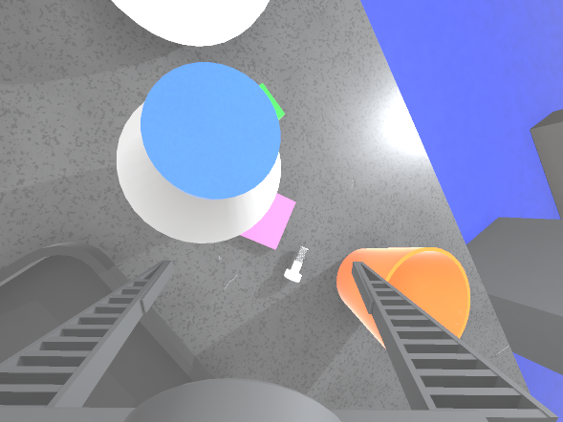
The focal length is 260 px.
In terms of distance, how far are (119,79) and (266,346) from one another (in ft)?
0.83

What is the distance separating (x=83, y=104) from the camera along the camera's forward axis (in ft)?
0.64

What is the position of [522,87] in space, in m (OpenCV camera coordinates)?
(1.309, -0.672, 1.429)

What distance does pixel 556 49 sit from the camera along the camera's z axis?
1.51 metres

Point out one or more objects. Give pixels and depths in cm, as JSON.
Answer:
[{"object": "bolt", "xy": [296, 266], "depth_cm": 23.8}, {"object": "tile", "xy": [271, 222], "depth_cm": 23.5}, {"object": "tray", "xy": [62, 299], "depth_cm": 19.1}, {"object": "cup", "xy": [416, 280], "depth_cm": 25.1}, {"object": "bottle", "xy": [201, 154], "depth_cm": 5.8}]

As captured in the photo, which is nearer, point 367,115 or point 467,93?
point 367,115

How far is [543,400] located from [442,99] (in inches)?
72.08

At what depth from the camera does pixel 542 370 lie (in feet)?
5.04

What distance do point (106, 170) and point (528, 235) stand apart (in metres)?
1.56

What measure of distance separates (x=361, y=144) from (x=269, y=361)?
8.99 inches

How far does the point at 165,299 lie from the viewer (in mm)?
215

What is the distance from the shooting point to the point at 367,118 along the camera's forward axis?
10.68 inches

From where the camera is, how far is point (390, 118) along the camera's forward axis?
28.0cm

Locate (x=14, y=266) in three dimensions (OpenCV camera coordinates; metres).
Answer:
(-0.170, 0.036, 0.169)

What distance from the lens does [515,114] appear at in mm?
1417

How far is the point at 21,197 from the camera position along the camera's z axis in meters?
0.18

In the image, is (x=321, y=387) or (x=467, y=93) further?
(x=467, y=93)

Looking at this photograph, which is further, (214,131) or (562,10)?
(562,10)
